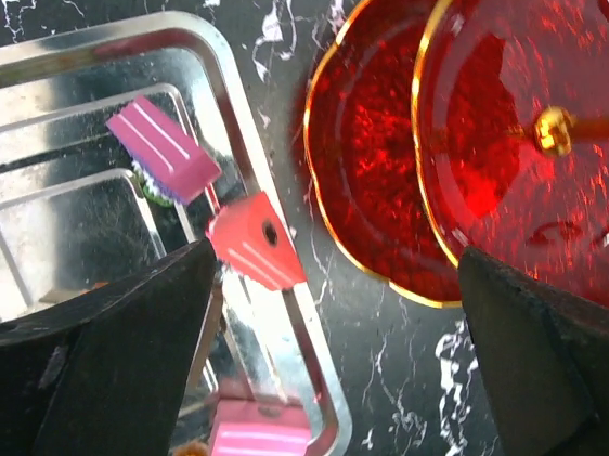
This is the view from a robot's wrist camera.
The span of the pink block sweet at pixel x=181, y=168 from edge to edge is 0.030 m.
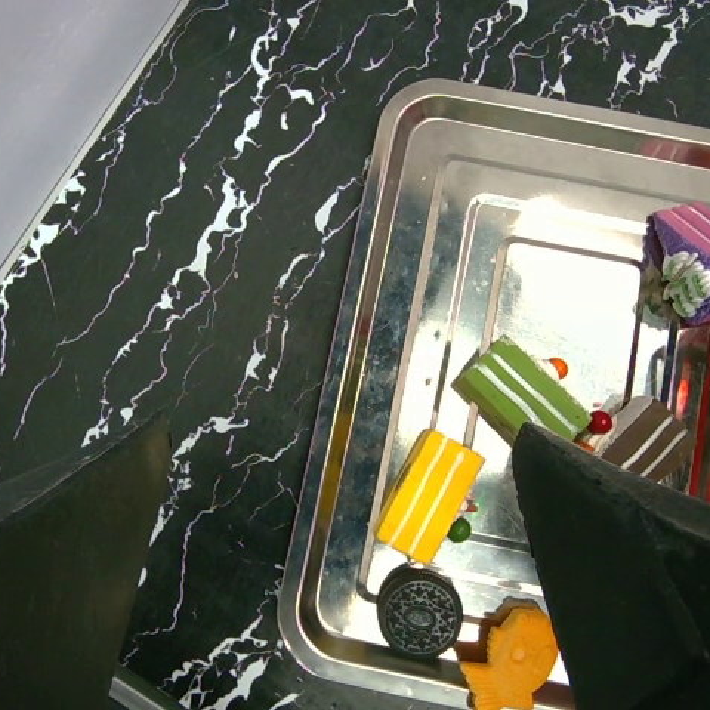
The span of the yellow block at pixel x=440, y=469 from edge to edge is 0.035 m.
